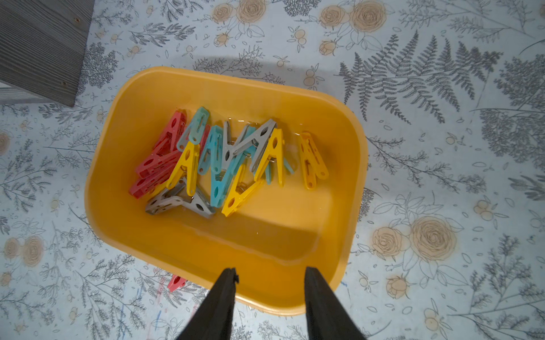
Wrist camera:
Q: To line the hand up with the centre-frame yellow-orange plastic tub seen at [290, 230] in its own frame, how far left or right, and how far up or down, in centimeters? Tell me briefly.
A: The gripper should go 2.1 cm right and 6.1 cm down.
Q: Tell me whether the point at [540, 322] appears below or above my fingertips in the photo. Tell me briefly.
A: The point at [540, 322] appears below the fingertips in the photo.
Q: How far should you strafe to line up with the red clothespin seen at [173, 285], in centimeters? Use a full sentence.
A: The lateral move that lines the hand up with the red clothespin seen at [173, 285] is 10.8 cm left.
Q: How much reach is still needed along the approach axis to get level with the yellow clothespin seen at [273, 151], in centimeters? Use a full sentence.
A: Depth-wise, along the approach, the yellow clothespin seen at [273, 151] lies in front of the fingers by 12.5 cm.
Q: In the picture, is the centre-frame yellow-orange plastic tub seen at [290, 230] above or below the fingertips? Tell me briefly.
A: The centre-frame yellow-orange plastic tub seen at [290, 230] appears above the fingertips in the picture.
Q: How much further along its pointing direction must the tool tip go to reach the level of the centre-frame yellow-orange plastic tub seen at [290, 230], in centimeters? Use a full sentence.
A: The approach depth from the fingertips to the centre-frame yellow-orange plastic tub seen at [290, 230] is about 9.7 cm.
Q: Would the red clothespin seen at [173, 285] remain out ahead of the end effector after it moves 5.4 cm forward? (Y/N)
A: Y
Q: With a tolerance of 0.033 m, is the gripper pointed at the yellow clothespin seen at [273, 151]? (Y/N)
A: Y
